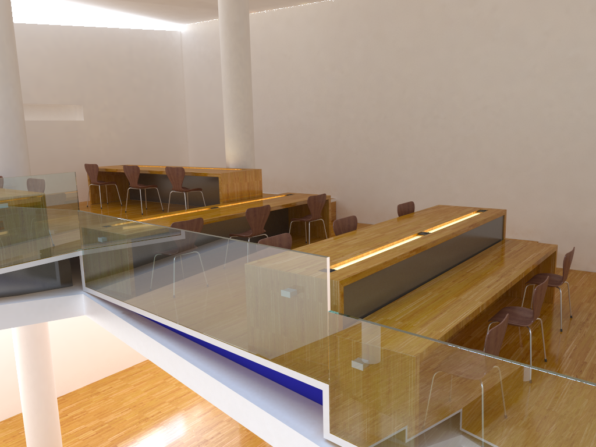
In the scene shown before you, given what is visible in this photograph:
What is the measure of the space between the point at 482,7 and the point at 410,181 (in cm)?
249

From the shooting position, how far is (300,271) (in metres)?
3.07

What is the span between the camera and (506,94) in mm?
6640

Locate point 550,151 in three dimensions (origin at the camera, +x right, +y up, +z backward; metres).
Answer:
(3.14, 0.89, -6.42)

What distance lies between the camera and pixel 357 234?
14.3 feet

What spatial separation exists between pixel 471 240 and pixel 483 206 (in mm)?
2509

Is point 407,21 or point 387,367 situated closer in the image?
point 387,367

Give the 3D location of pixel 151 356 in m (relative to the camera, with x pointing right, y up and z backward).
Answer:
(-1.24, -1.12, -4.36)

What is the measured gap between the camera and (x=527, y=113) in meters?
6.52

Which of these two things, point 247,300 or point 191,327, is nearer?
point 247,300

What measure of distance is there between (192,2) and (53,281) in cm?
524

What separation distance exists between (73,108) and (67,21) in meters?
1.42

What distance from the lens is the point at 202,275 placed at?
3765 millimetres

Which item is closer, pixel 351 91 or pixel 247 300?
pixel 247 300

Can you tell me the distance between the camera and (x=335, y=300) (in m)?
3.07

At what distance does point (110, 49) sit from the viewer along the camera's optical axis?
910cm

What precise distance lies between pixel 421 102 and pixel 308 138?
6.88 ft

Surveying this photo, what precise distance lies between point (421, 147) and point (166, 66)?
5422 mm

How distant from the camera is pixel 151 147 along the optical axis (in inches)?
392

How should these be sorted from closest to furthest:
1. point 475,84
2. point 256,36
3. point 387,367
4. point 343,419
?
point 387,367, point 343,419, point 475,84, point 256,36

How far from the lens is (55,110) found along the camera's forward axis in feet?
28.4

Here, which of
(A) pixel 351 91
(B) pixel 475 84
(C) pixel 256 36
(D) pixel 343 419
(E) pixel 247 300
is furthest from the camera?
(C) pixel 256 36

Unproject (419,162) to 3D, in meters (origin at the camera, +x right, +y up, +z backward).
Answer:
(1.77, 0.90, -7.53)
